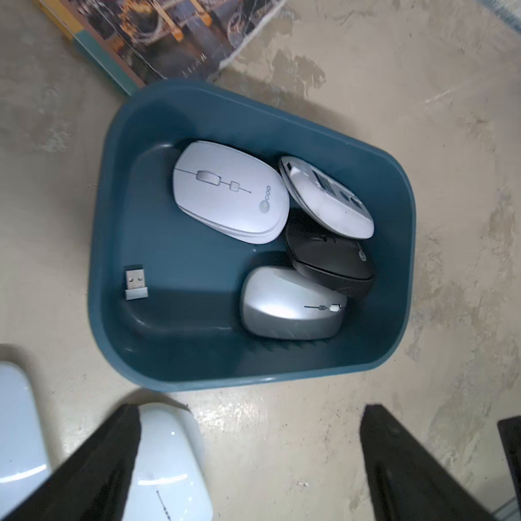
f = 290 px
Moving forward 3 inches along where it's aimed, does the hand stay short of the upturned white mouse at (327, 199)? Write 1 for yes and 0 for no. 1
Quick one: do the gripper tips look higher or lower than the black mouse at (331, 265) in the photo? Lower.
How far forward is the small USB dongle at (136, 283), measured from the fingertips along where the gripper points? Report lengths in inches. 4.4 inches.
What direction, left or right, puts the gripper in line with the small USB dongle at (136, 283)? Left.
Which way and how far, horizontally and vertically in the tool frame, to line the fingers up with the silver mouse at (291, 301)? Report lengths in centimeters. Right 3.0 centimeters and down 5.3 centimeters.
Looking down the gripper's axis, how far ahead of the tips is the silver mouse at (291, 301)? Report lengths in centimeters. 13.2 centimeters.
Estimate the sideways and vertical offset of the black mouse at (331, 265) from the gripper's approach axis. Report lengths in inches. Right 2.4 inches and down 1.1 inches.
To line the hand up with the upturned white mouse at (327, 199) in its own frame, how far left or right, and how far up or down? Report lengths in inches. Right 2.2 inches and up 0.8 inches.
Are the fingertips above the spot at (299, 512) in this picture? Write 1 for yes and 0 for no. 1.
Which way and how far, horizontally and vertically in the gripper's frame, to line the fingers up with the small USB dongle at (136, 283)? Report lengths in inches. Left 3.3 inches and down 0.9 inches.
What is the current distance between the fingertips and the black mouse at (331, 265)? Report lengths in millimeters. 158 millimeters.
